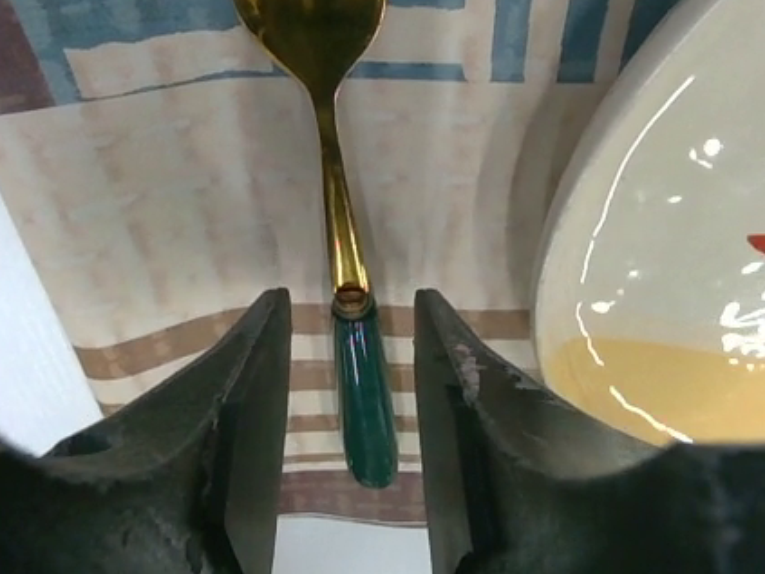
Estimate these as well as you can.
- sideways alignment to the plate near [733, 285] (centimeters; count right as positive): 7.7
